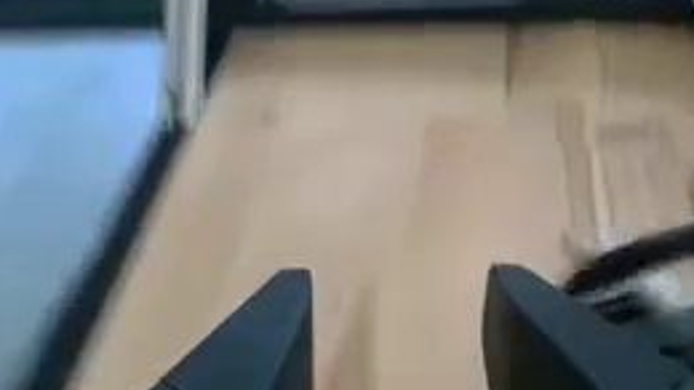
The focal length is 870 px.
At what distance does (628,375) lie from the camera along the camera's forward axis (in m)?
0.074

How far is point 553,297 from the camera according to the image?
94 millimetres

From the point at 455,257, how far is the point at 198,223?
13.2cm

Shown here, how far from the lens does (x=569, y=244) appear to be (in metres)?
0.409

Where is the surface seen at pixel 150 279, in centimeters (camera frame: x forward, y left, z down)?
(41.6, 9.5, 4.0)

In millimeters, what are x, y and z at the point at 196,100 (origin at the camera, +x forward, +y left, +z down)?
(523, 92, -58)

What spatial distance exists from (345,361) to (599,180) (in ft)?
0.547

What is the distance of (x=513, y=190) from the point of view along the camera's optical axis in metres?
0.442

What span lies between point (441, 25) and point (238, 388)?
525 mm

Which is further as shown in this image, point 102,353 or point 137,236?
point 137,236

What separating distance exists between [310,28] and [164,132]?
0.139m

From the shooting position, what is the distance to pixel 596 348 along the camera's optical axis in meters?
0.080

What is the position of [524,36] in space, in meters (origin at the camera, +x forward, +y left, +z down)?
(0.554, -0.113, -0.102)

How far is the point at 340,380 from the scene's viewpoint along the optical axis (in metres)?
0.361

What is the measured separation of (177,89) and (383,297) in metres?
0.205

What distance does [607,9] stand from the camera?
0.553 meters

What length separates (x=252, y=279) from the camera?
1.347ft

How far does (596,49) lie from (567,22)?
0.035 metres

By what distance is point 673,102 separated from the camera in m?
0.485
